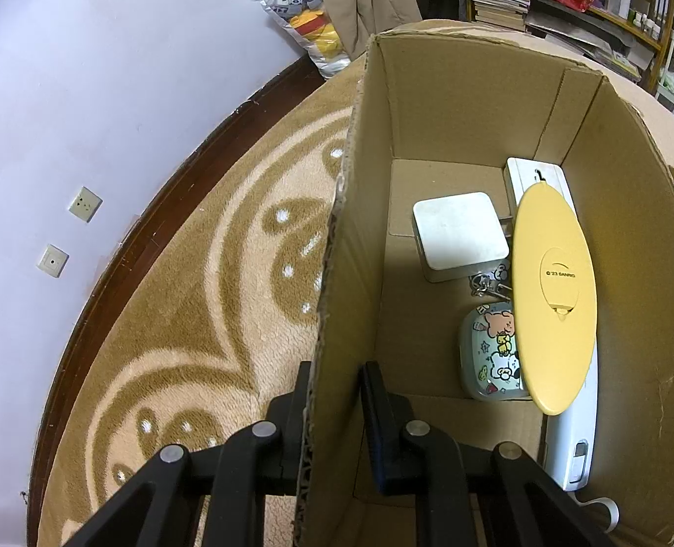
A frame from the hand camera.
The camera sees the spot at x=205, y=327 at a depth of 22 cm.
The camera sees the spot at x=301, y=263 at a depth of 22 cm.
The camera sees the spot at x=525, y=125 at a depth of 15 cm.
The camera sees the spot at x=117, y=166 at a depth of 70 cm.
The camera sees the spot at x=483, y=253 at a depth of 15 cm.
